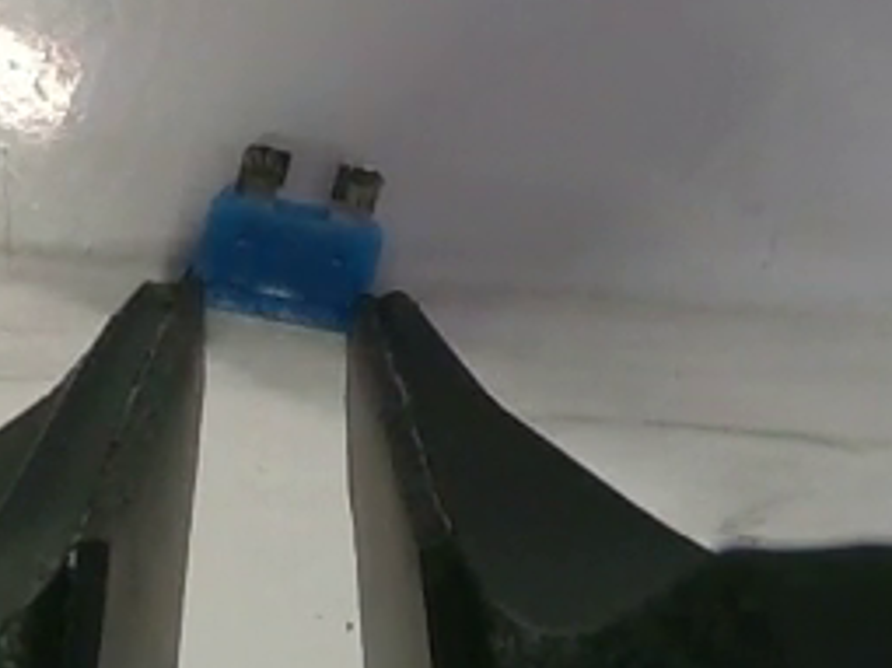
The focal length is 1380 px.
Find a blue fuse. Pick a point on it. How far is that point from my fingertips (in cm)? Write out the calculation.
Where the fingertips would meet: pixel (247, 319), depth ~ 14.9 cm
Blue fuse: pixel (295, 264), depth ~ 14.6 cm
Forward = object depth - fingertip depth = 14.6 - 14.9 = -0.3 cm
Right of the fingertips ~ 0.5 cm
Down from the fingertips ~ -0.6 cm
Straight-line distance = sqrt(forward**2 + right**2 + down**2) = sqrt((-0.3)**2 + 0.5**2 + (-0.6)**2) = 0.8 cm
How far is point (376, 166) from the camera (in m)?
0.15
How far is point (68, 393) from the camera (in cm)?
10.8
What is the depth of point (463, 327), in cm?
15.6
